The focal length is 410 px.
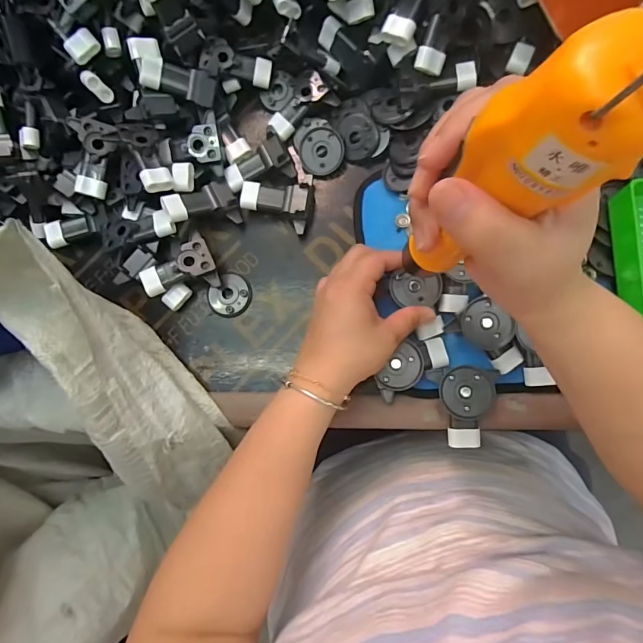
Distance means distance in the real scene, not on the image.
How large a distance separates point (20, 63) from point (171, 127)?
127 millimetres

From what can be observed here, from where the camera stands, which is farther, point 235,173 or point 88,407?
point 235,173

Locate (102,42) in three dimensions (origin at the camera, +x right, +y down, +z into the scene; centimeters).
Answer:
(-19.2, -24.5, 36.2)

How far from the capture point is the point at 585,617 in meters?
0.22

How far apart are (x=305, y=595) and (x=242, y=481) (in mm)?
126

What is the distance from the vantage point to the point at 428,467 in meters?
0.36

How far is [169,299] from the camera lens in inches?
15.16

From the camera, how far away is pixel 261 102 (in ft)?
1.36

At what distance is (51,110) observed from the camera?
1.218 ft

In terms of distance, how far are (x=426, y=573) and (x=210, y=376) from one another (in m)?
0.24

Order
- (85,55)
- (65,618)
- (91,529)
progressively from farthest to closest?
(91,529) > (65,618) > (85,55)

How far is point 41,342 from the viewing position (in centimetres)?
31.3

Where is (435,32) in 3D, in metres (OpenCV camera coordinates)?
(0.090, -0.229, 0.327)

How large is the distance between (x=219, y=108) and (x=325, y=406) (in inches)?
11.81

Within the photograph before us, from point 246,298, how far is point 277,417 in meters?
0.14

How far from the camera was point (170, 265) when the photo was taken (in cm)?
37.8

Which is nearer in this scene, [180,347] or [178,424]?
[178,424]

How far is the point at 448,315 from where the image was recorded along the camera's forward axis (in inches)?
13.92

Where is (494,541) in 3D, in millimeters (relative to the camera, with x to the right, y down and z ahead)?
(121, 154, 289)

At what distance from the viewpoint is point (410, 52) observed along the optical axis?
0.35 m

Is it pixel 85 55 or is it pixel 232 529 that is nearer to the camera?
pixel 232 529

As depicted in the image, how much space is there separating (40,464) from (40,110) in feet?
1.45

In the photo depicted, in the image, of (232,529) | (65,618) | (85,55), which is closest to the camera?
(232,529)
